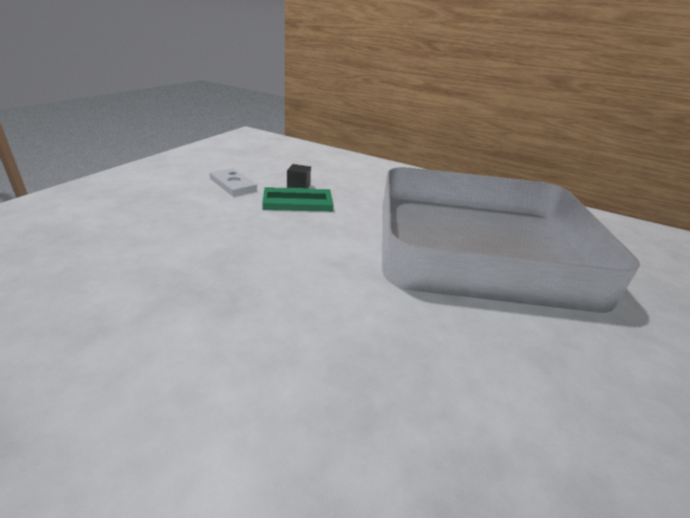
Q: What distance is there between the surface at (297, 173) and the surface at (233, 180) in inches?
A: 4.6
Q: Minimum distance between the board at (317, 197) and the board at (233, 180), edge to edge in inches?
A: 0.6
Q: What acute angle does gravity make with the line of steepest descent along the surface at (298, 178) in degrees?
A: 0
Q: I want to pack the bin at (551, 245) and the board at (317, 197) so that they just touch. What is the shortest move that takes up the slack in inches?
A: 3.2
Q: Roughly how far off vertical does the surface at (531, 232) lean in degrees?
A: 90
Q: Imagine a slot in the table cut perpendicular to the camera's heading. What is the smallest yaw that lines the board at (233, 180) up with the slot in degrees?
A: 50
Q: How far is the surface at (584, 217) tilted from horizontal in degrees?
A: 90
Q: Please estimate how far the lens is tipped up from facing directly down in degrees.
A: 57
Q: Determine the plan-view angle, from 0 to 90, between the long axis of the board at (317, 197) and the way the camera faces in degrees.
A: 80
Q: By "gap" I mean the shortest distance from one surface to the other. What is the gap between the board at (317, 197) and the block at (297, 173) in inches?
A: 0.5
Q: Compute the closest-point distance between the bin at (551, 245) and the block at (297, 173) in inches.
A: 5.5
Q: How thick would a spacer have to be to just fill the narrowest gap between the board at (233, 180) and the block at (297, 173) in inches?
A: 2.0
